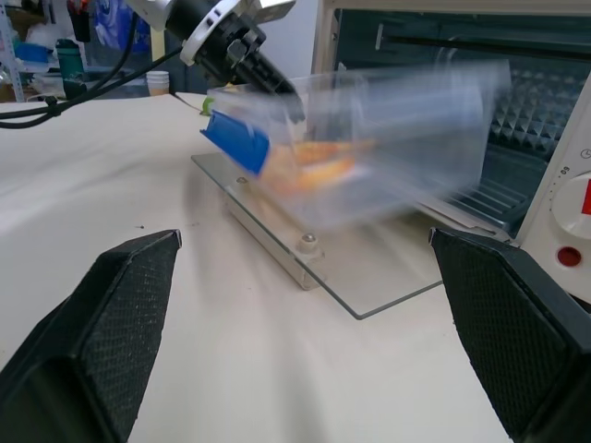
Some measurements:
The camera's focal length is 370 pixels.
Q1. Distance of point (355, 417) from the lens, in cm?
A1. 16.7 centimeters.

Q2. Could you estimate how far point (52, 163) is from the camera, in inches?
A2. 15.7 inches.

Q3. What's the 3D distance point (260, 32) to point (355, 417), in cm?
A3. 27.1 centimeters.

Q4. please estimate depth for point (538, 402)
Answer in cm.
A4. 6.1 centimeters.

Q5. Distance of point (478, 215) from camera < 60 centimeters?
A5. Yes.

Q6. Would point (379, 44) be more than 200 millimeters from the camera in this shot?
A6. Yes.

